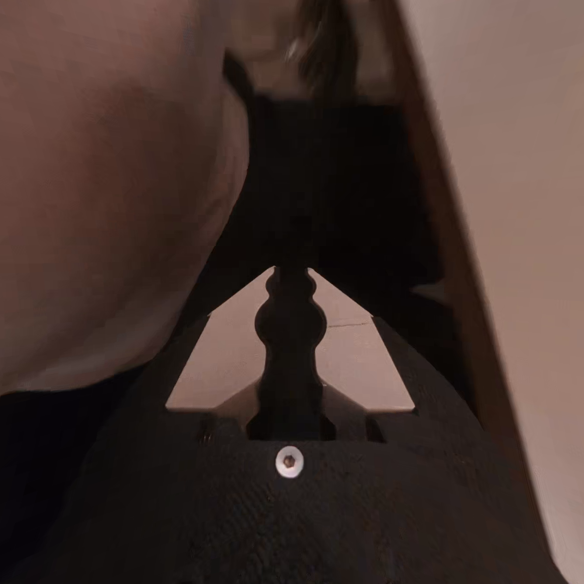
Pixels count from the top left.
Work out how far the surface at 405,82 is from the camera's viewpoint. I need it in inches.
6.3 inches.
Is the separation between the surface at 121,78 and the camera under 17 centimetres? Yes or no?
Yes.
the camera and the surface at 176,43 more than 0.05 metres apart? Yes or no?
Yes.
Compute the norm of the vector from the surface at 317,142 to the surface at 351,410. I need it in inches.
8.9 inches.
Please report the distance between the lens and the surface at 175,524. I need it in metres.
0.042 metres.
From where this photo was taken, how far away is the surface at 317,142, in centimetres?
21.9 centimetres.
